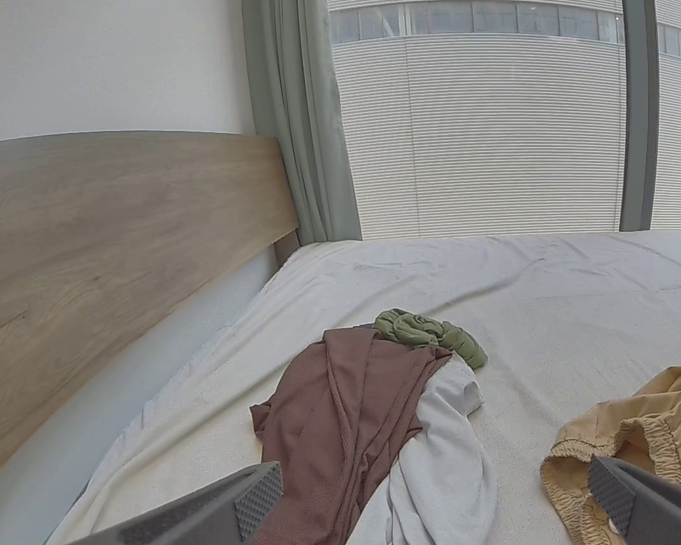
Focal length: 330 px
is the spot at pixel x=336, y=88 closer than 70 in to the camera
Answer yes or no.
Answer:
Yes
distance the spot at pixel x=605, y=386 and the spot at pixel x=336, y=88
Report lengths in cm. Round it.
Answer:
134 cm
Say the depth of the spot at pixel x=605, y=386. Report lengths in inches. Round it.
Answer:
15 in
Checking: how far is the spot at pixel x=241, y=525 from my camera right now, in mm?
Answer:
68 mm
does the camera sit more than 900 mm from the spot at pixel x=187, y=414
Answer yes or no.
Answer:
No
